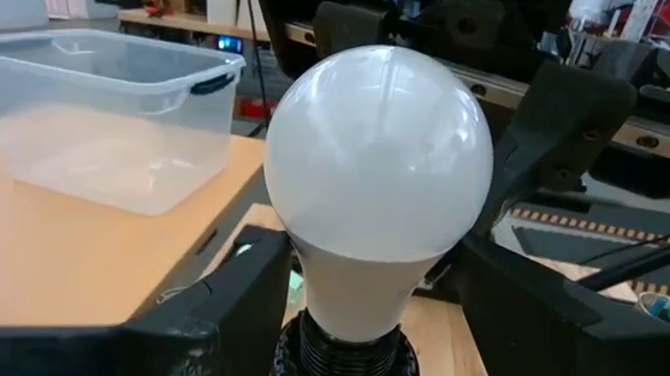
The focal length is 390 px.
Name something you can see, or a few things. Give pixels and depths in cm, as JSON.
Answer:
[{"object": "dark ribbed socket", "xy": [344, 364], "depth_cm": 12.0}]

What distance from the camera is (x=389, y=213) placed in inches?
3.05

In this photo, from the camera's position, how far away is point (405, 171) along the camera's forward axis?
0.249 feet

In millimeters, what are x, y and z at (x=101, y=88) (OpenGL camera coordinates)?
(-355, 152, -592)

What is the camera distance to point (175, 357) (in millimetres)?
44

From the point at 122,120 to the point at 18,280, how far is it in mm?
277

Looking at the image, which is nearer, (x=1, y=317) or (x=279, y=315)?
(x=279, y=315)

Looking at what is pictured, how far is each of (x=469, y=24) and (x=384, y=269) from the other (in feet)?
0.45

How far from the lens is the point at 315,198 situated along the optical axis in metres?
0.08

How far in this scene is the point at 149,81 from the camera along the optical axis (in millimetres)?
902

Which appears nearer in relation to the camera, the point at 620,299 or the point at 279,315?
the point at 279,315

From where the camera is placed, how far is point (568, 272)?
2.403 feet

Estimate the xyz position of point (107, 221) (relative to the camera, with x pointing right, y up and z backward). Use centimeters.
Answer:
(-41.6, -6.2, -71.7)

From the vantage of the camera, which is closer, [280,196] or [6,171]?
[280,196]

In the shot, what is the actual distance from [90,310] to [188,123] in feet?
1.11

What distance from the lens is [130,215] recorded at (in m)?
0.74

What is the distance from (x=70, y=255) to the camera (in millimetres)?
629

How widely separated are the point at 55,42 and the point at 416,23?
947mm
